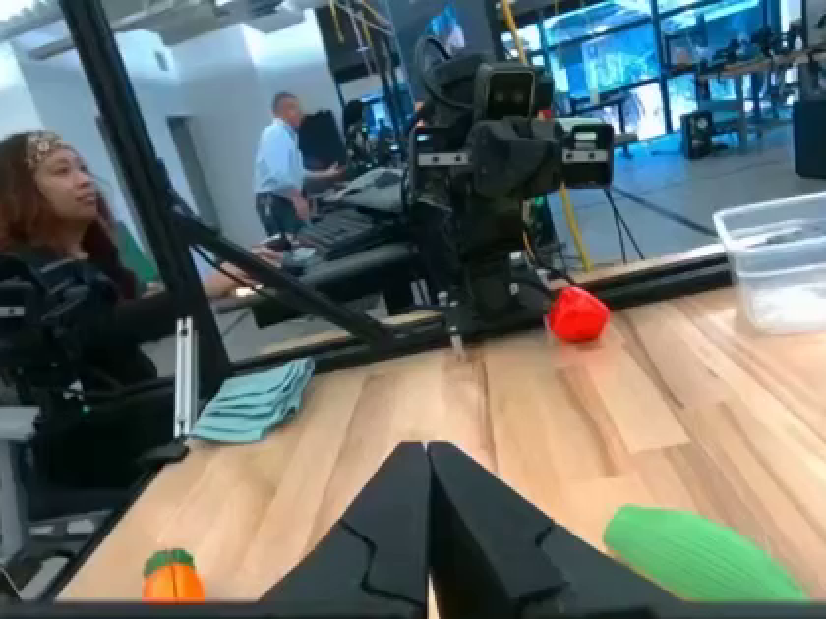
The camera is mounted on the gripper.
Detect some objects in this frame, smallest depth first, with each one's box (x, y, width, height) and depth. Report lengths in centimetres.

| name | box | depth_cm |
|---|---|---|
| orange toy carrot | [144, 548, 61, 55] | 38.7 |
| red toy tomato | [549, 287, 61, 55] | 64.7 |
| teal folded cloth | [193, 358, 122, 84] | 68.8 |
| black keyboard | [297, 210, 92, 49] | 119.4 |
| black speaker box | [680, 110, 34, 49] | 466.9 |

